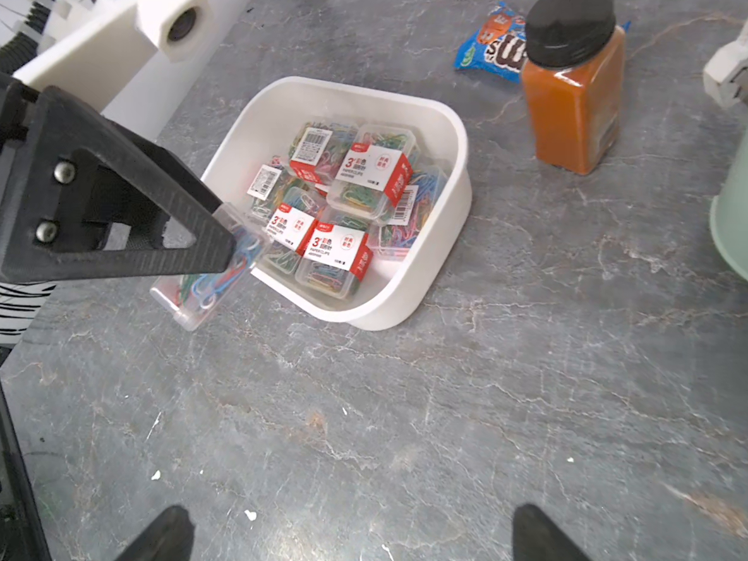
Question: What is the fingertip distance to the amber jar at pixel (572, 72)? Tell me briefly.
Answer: I estimate 23.5 centimeters.

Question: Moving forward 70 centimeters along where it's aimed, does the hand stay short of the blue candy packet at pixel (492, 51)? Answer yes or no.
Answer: No

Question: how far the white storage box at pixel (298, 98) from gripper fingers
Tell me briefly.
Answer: Approximately 37.3 centimeters.

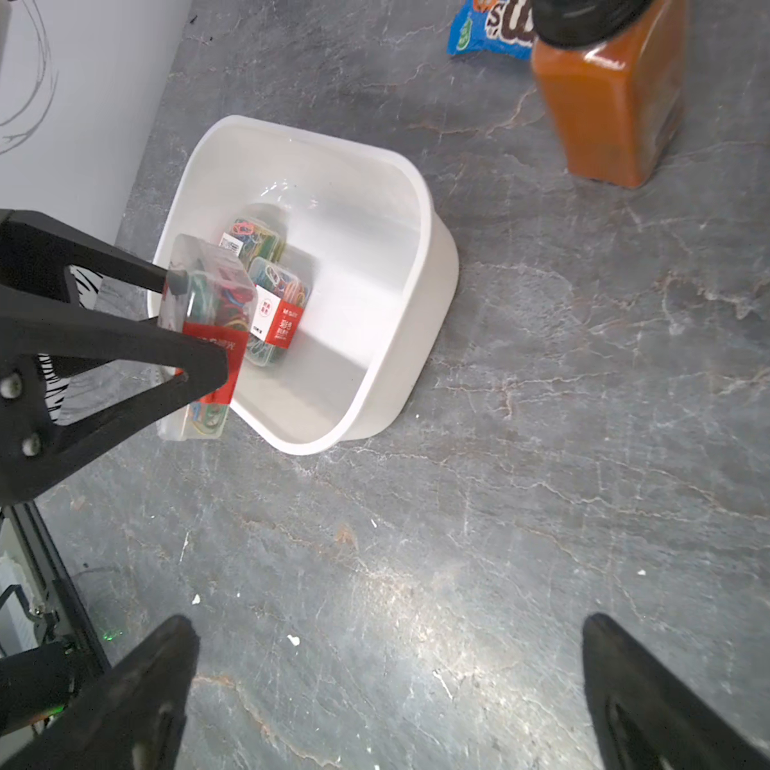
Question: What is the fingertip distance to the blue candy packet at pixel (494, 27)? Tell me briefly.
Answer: I estimate 30.3 centimeters.

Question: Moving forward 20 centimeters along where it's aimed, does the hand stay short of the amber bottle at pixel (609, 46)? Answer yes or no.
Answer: No

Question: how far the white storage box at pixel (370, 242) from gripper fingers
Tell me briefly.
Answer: Approximately 25.7 centimeters.

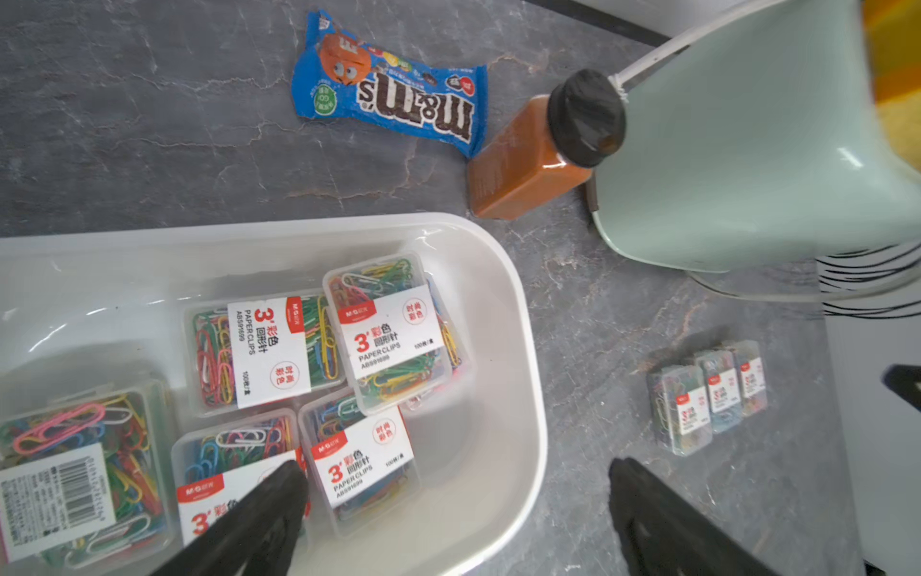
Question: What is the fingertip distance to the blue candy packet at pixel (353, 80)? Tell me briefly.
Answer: I estimate 21.2 centimeters.

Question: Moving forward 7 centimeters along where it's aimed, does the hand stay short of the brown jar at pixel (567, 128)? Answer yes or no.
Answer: Yes

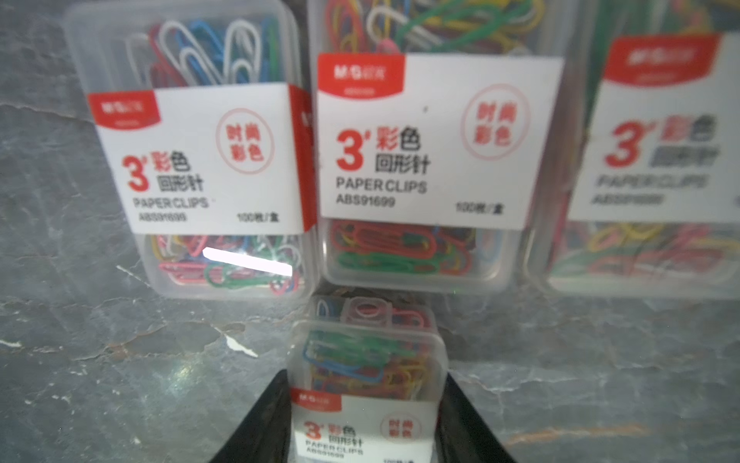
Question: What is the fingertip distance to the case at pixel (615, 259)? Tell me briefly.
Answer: I estimate 8.1 centimeters.

